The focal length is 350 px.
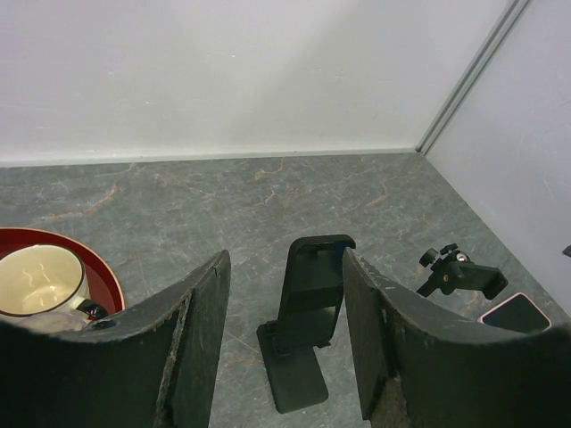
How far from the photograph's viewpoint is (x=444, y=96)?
880 mm

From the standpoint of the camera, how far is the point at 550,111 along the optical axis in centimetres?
70.4

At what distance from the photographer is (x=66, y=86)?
53.3cm

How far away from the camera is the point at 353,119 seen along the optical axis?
817 mm

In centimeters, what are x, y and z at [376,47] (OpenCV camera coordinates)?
(17.0, -33.5, 69.4)

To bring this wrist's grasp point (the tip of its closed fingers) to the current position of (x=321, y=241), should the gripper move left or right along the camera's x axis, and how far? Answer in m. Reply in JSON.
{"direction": "right", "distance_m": 0.033}

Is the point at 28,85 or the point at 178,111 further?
the point at 178,111

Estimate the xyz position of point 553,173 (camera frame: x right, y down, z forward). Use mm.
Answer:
(540, -86, 710)

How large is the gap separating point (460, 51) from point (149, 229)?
0.763 metres

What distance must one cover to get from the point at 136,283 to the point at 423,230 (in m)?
0.552

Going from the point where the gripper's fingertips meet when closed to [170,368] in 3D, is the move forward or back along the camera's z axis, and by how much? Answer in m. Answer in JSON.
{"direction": "back", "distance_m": 0.075}

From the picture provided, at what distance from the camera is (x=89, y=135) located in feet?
1.972

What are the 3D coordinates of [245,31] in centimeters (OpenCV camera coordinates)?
(-7.5, -30.5, 57.7)

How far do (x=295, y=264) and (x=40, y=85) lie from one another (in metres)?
0.481

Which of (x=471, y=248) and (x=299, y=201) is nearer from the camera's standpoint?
(x=299, y=201)

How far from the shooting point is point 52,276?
370 millimetres

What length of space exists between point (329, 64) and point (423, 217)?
37.5 cm

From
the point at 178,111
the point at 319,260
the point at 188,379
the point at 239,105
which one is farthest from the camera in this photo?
the point at 239,105

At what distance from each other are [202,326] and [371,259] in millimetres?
563

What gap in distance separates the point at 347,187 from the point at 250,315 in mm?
377

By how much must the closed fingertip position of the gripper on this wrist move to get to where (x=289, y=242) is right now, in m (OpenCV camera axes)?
(0.000, 0.028, 0.459)

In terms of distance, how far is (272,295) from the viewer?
0.527 metres

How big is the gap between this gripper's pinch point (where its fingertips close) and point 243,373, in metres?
0.347

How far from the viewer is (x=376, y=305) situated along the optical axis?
0.093 metres

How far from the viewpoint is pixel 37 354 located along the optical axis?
0.040 meters

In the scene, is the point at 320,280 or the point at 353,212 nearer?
the point at 320,280

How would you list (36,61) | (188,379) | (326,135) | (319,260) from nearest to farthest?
(188,379), (319,260), (36,61), (326,135)
